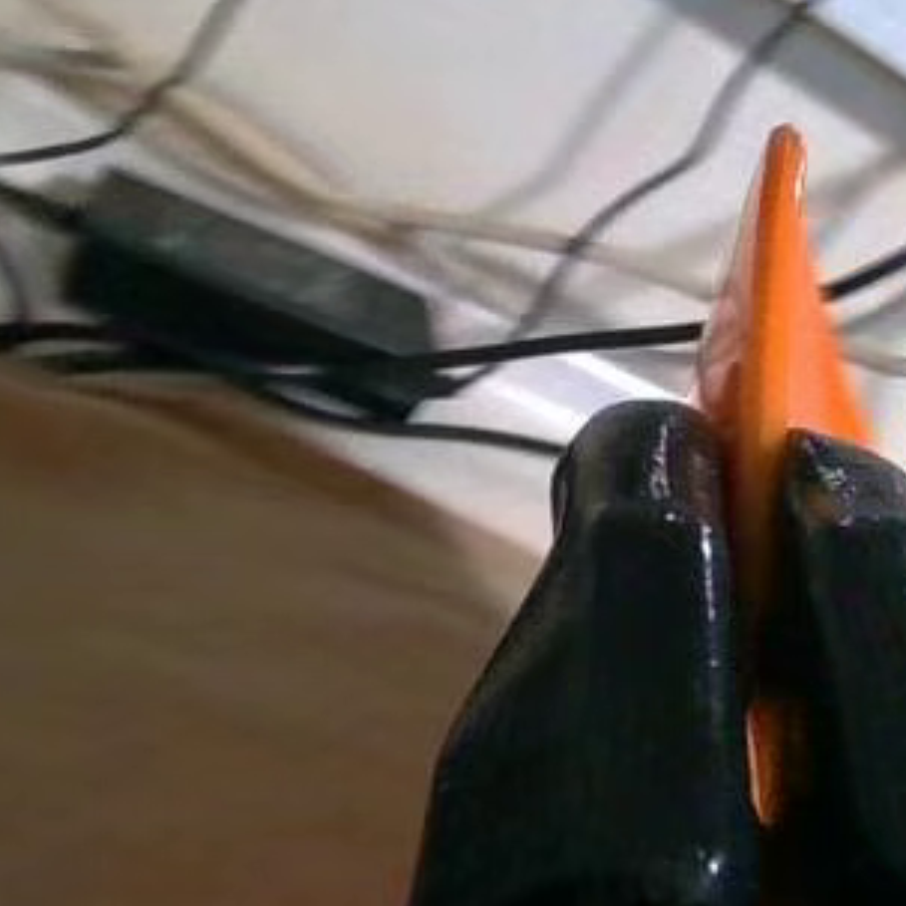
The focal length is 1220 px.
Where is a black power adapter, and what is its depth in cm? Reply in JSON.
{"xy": [180, 273], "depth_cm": 41.1}
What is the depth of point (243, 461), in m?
0.380
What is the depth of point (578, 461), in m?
0.089
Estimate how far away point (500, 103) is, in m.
0.468
